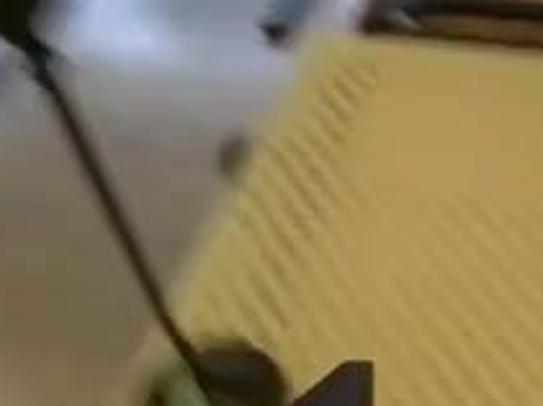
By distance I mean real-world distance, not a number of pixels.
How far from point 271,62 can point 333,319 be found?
1.79 m

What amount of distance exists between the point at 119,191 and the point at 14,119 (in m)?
0.41

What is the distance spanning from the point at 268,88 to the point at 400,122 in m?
1.61

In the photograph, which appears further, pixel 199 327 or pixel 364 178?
pixel 364 178

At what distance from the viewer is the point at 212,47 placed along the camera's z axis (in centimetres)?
221.1

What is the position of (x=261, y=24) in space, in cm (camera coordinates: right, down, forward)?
(-1.7, -46.1, 221.6)

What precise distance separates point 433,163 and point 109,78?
184.2cm

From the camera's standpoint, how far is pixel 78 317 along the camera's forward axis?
5.527ft

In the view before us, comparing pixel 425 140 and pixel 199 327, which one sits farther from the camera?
pixel 425 140

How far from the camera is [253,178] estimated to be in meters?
0.46

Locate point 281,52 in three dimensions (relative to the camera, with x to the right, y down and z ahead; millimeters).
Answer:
(35, -379, 2154)

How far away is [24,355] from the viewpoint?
1643 mm

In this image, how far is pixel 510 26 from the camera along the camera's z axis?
2.303 ft

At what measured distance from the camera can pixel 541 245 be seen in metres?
0.39

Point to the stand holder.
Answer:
(96, 163)

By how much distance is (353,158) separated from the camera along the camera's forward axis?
1.492 feet

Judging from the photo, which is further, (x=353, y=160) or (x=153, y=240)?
(x=153, y=240)

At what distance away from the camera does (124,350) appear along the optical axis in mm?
1610
